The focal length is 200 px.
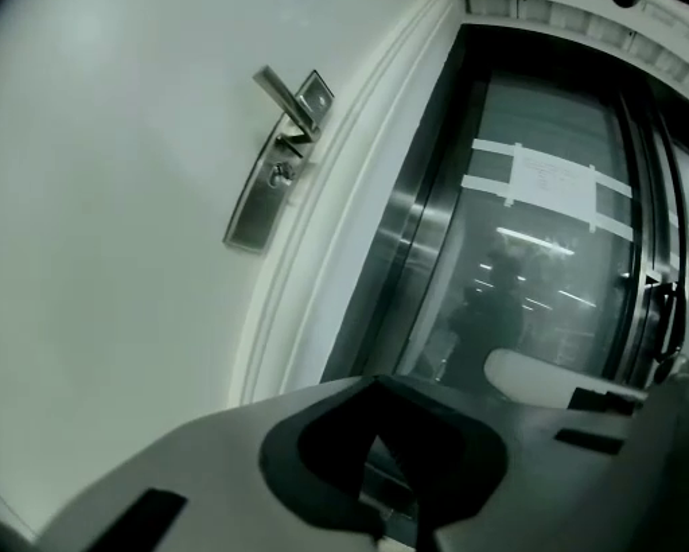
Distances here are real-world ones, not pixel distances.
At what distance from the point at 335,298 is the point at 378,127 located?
43.4 cm

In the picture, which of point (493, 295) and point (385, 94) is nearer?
point (385, 94)

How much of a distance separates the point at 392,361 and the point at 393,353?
28 mm

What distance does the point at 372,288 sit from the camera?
58.3cm

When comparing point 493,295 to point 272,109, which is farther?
point 493,295

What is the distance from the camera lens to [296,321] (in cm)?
41.5

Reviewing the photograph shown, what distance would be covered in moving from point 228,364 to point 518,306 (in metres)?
0.758

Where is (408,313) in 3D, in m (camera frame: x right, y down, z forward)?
(0.207, 0.122, 0.633)

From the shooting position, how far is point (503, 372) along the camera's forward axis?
0.086m

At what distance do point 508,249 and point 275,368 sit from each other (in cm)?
72.5

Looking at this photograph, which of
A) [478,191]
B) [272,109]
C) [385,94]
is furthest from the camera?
[478,191]

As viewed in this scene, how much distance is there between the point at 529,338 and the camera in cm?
43.9

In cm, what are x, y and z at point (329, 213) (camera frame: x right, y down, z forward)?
(-3.2, -12.3, 39.0)

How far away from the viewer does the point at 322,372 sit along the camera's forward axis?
611 mm

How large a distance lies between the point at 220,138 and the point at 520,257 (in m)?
0.767

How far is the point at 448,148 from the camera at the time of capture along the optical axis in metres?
0.646

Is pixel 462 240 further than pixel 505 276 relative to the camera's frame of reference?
Yes

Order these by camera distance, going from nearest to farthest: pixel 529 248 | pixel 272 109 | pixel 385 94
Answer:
pixel 272 109 → pixel 385 94 → pixel 529 248

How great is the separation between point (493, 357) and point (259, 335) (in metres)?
0.375

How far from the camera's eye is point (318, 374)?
0.591 metres

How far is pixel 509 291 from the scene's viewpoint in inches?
19.40

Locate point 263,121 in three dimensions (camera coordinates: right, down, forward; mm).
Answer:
(-130, -233, 261)

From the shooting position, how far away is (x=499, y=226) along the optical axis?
53.2 cm
